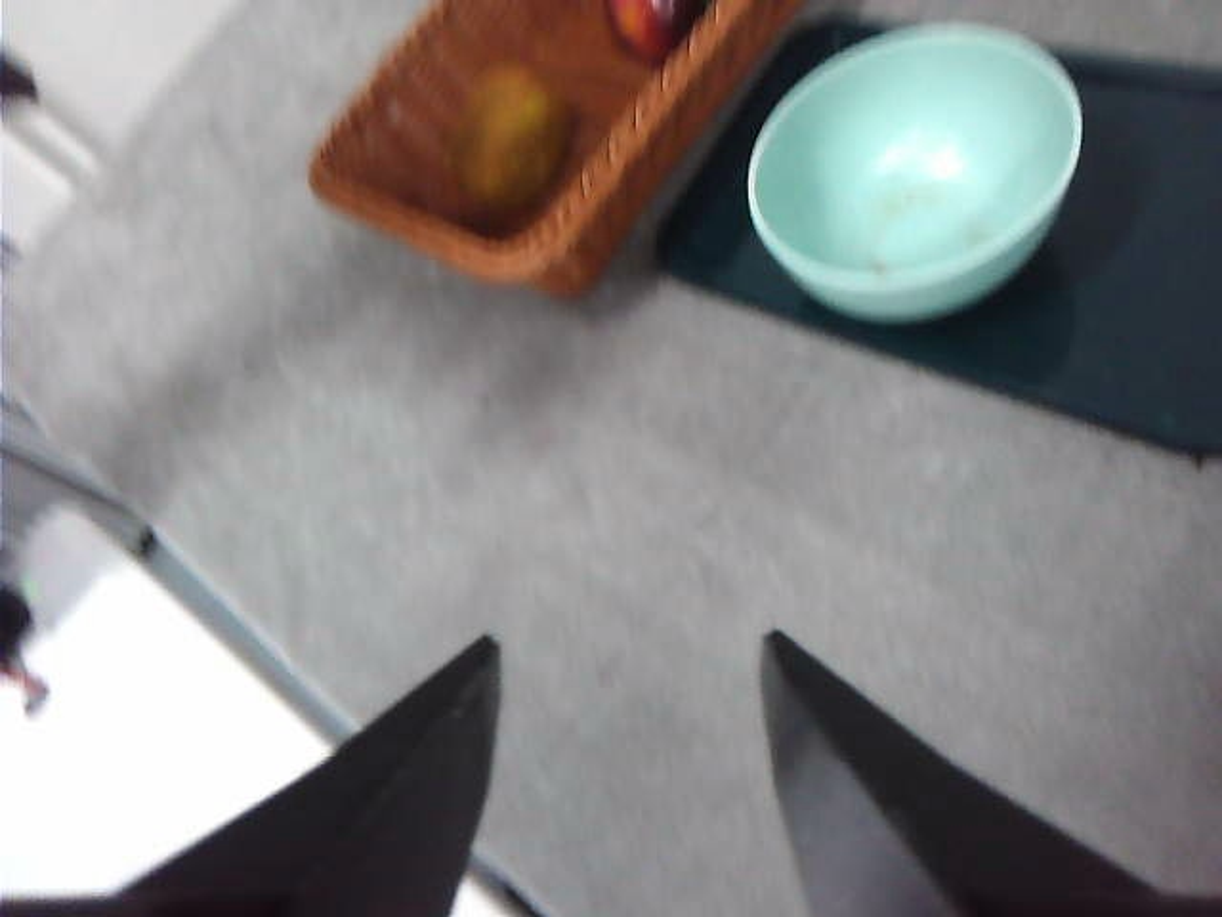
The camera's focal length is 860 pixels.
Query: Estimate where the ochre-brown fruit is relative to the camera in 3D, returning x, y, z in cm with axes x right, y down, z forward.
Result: (-6.0, -16.3, 43.4)
